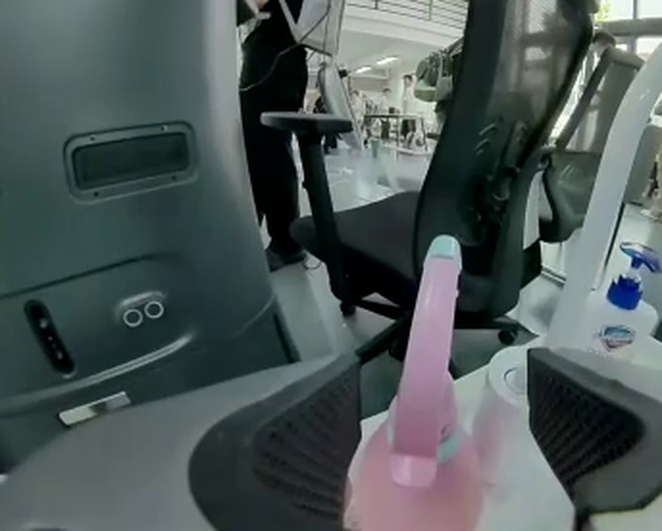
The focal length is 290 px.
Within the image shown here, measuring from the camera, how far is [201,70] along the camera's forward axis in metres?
0.280

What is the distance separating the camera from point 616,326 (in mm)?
170

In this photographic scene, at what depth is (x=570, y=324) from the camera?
0.408 feet

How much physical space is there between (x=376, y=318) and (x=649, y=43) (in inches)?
223.23

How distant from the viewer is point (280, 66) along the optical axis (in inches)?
40.68

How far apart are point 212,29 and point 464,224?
1.589ft

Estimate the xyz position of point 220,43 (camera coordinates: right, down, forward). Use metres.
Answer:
(-0.147, -0.243, 0.291)

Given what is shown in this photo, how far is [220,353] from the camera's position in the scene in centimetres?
40.7

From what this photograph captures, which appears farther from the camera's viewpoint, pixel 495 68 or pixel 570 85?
pixel 570 85

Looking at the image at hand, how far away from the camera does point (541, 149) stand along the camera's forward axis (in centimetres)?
37.8

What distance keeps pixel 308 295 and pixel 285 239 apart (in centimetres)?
34.8

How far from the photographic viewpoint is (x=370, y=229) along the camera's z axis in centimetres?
66.7

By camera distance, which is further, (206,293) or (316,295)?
(316,295)

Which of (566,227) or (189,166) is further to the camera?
(566,227)

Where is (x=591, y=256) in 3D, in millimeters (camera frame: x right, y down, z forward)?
(124, 1, 104)

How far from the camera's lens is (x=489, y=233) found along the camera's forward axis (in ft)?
1.599

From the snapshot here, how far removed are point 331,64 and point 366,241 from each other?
85.9 centimetres
